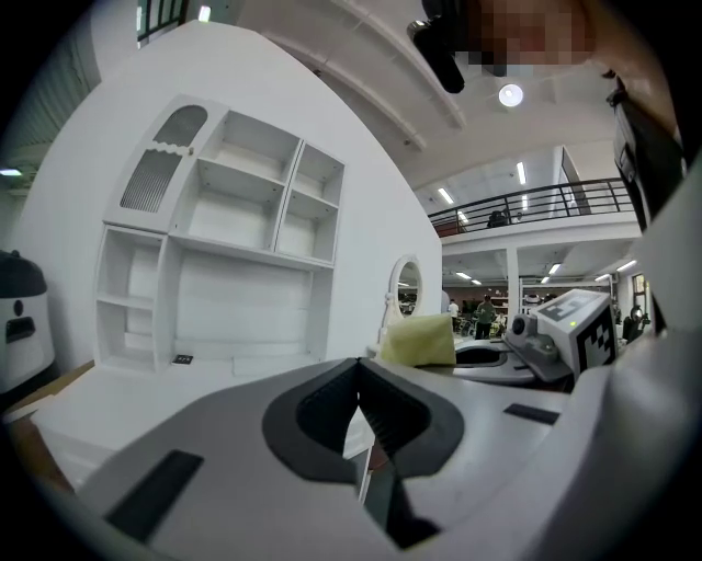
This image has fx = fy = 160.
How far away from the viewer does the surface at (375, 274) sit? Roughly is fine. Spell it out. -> one hundred thirty-seven centimetres
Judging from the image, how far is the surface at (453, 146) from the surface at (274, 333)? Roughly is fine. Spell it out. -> five hundred ninety-six centimetres
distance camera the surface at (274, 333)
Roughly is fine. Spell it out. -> eighty-four centimetres
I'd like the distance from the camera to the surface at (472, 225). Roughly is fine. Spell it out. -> three hundred ninety-seven centimetres
